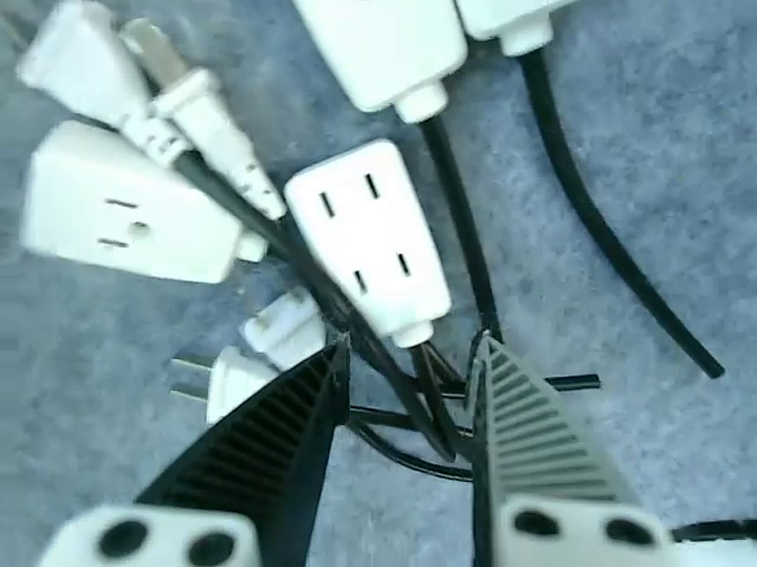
Check which of the loose two-prong plug and the white outlet socket is farther from the camera.

loose two-prong plug

How wide is the white outlet socket where the fingers would close on it? Report lengths in centimeters. Round it.

3

What is the real-world size of the white outlet socket at its longest? Report lengths in centimeters. Round it.

5

